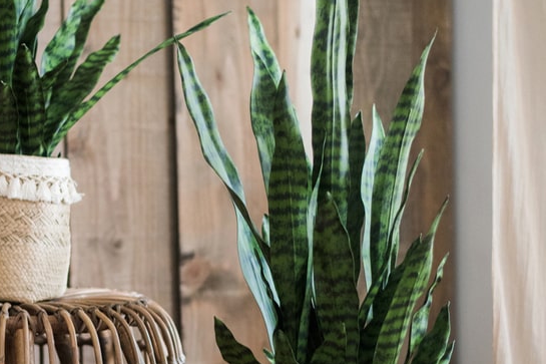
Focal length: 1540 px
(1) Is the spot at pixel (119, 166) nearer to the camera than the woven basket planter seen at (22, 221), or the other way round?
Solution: the woven basket planter seen at (22, 221)
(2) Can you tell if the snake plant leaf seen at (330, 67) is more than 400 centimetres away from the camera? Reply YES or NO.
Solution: NO
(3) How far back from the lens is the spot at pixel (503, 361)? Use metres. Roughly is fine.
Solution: approximately 2.11 metres
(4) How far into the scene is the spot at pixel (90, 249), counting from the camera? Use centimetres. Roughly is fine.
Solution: approximately 226 centimetres
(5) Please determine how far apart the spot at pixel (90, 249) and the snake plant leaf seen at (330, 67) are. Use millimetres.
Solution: approximately 697 millimetres
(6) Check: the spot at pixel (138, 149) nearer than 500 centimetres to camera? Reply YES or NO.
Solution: YES
